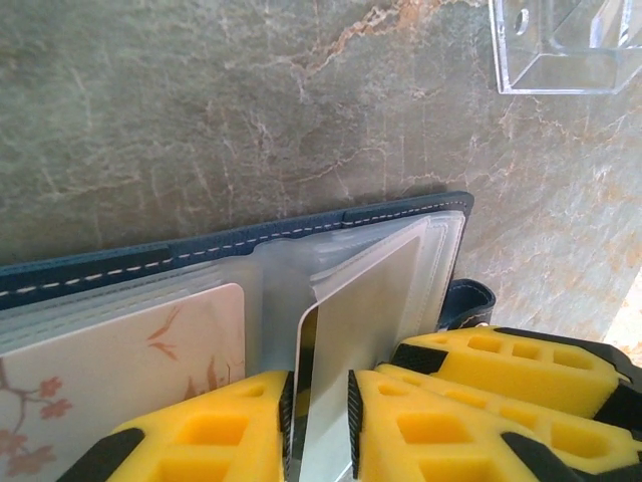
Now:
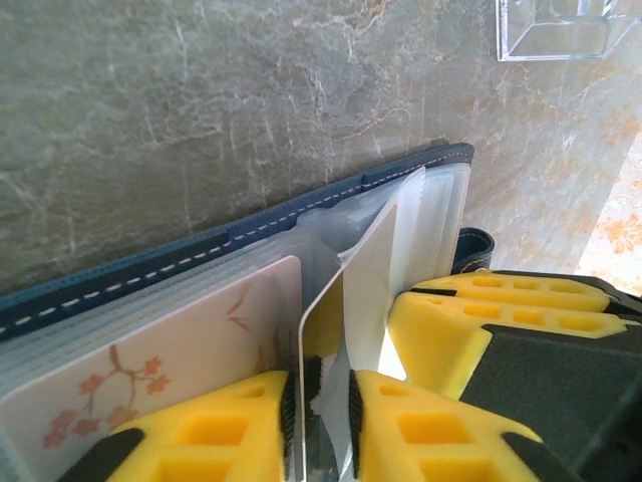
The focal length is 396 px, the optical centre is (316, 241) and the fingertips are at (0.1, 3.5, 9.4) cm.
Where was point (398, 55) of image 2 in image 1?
[366, 93]
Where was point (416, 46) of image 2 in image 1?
[389, 82]
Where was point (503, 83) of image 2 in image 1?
[507, 116]
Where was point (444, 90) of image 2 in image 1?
[430, 127]
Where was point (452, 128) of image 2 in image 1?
[443, 165]
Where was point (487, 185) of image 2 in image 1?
[493, 222]
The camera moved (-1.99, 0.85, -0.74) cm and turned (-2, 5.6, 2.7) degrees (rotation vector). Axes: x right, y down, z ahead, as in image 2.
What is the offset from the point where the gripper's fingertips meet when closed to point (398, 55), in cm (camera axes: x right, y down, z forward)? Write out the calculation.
Same point in image 1: (366, 93)
Lens distortion: small
With the camera's turn undone = (366, 93) rotated by (2, -5.6, -2.7) degrees = (320, 77)
Disparity in x = 320 - 398 = -78 px
Pixels from centre = 320 - 316 = 4 px
Depth = (focal length · move right - pixels from centre · move ahead) / disparity = (396 · (-1.99) - 4 · (-0.74)) / (-78) = (-788.04 - (-2.96)) / (-78) = -785.08 / (-78) = 10.1 cm
Right of the camera = (x - centre x) · depth / focal length = (398 - 316) · 10.1 / 396 = 2.1 cm
Down from the camera = (y - centre y) · depth / focal length = (55 - 241) · 10.1 / 396 = -4.7 cm
Offset = (right, down, depth) - fingertips = (2.1, -4.7, 10.1) - (0.1, 3.5, 9.4) = (2.0, -8.2, 0.7) cm
Between the fingers? no
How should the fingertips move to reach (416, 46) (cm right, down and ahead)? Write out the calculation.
Same point in image 1: (389, 82)
Lens distortion: small
With the camera's turn undone = (389, 82) rotated by (2, -5.6, -2.7) degrees = (342, 65)
Disparity in x = 342 - 416 = -74 px
Pixels from centre = 342 - 316 = 26 px
Depth = (focal length · move right - pixels from centre · move ahead) / disparity = (396 · (-1.99) - 26 · (-0.74)) / (-74) = (-788.04 - (-19.24)) / (-74) = -768.8 / (-74) = 10.4 cm
Right of the camera = (x - centre x) · depth / focal length = (416 - 316) · 10.4 / 396 = 2.6 cm
Down from the camera = (y - centre y) · depth / focal length = (46 - 241) · 10.4 / 396 = -5.1 cm
Offset = (right, down, depth) - fingertips = (2.6, -5.1, 10.4) - (0.1, 3.5, 9.4) = (2.5, -8.6, 1.0) cm
Between the fingers? no
